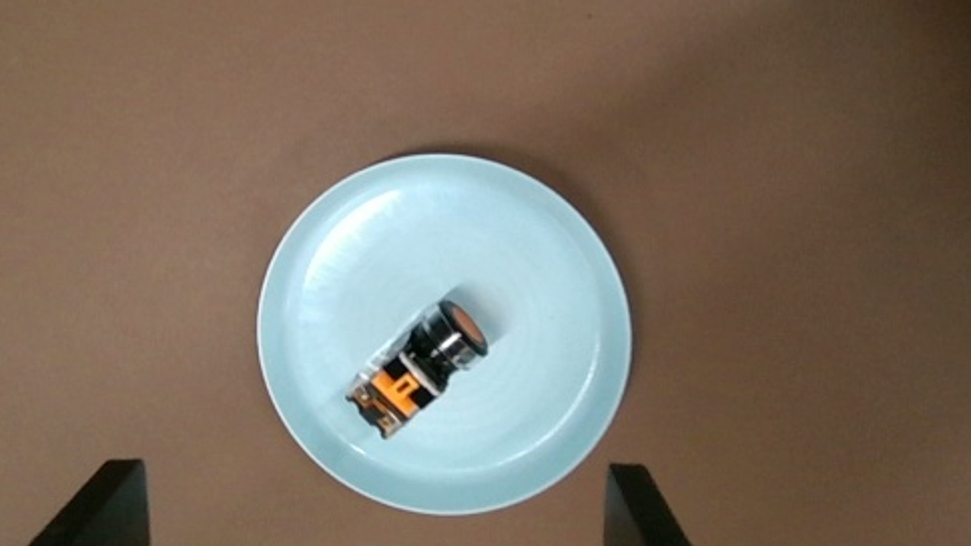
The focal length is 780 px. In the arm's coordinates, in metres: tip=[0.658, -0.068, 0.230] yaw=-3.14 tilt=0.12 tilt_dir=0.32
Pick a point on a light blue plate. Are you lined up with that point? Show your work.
Light blue plate: pixel (416, 231)
Going straight down, the gripper lands at: (456, 277)
Gap right in the picture: about -0.019 m
Gap up in the picture: about 0.023 m
Picture right, in the arm's axes = (cos(yaw), sin(yaw)) = (cos(-3.14), sin(-3.14)) = (-1.000, -0.002)
Picture up, in the arm's axes = (-sin(yaw), cos(yaw)) = (0.002, -1.000)
Move = gap right * picture right + gap up * picture up = -0.019 * (-1.000, -0.002) + 0.023 * (0.002, -1.000) = (0.019, -0.023) m
Target = tip + move = (0.658, -0.068) + (0.019, -0.023) = (0.677, -0.091) m
Length of the move = sqrt(0.019^2 + (-0.023)^2) = 0.030 m
Lined up (within 0.02 m)? 0.030 >= 0.02, so no
